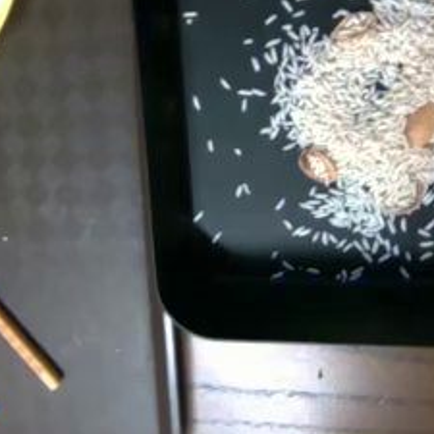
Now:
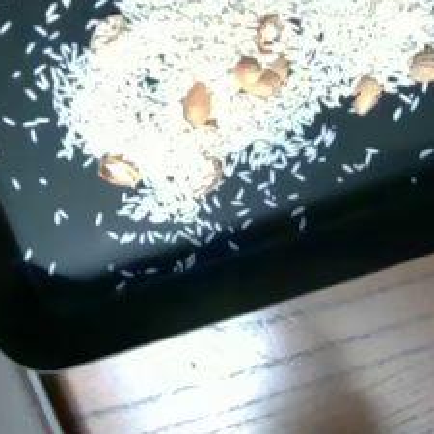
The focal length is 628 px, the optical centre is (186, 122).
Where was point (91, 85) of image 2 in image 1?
[319, 73]
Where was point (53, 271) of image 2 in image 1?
[216, 239]
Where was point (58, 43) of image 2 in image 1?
[300, 23]
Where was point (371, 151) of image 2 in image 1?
out of view
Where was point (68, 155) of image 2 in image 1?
[272, 134]
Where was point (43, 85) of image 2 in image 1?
[270, 59]
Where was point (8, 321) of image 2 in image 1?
[169, 274]
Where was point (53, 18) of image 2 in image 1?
out of view
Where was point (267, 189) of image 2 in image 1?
out of view
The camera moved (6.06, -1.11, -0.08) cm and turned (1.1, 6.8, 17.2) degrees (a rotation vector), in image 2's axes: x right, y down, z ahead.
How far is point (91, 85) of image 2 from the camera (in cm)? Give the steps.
In image 1: (319, 73)
Lens distortion: small
Corrected for the turn = (319, 73) rotated by (-1.1, -6.8, -17.2) degrees = (225, 60)
Disparity in x = 225 - 91 = 134 px
Pixels from centre = 225 - 186 = 39 px
Depth = (focal length · move right - pixels from centre · move ahead) / disparity = (628 · 6.06 - 39 · (-0.08)) / 134 = (3805.68 - (-3.12)) / 134 = 3808.8 / 134 = 28.4 cm
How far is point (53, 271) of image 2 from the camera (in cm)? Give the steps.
In image 1: (216, 239)
Lens distortion: small
Corrected for the turn = (216, 239) rotated by (-1.1, -6.8, -17.2) degrees = (178, 248)
Disparity in x = 178 - 53 = 125 px
Pixels from centre = 178 - 186 = -8 px
Depth = (focal length · move right - pixels from centre · move ahead) / disparity = (628 · 6.06 - (-8) · (-0.08)) / 125 = (3805.68 - 0.64) / 125 = 3805.04 / 125 = 30.4 cm
